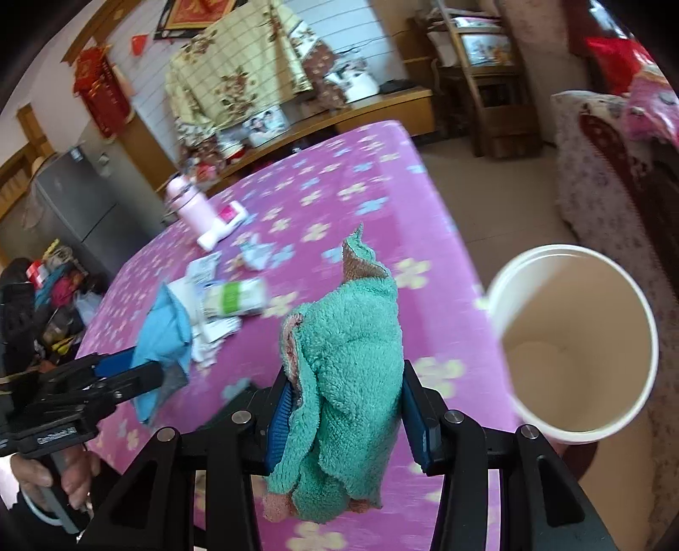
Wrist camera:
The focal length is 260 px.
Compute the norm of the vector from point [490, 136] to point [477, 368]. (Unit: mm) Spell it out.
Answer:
one thousand two hundred ninety-eight millimetres
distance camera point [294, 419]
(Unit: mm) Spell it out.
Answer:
ninety millimetres
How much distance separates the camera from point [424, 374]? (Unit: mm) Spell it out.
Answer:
one hundred eighty-two millimetres
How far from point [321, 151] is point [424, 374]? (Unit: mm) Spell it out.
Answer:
six hundred thirty-two millimetres
